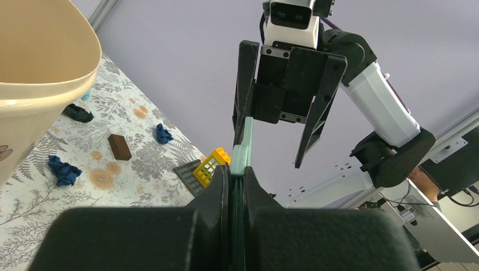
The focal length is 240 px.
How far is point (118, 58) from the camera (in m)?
0.829
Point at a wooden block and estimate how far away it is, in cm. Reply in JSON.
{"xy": [118, 145], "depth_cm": 50.3}
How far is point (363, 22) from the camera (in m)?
0.677
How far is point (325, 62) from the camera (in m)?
0.259
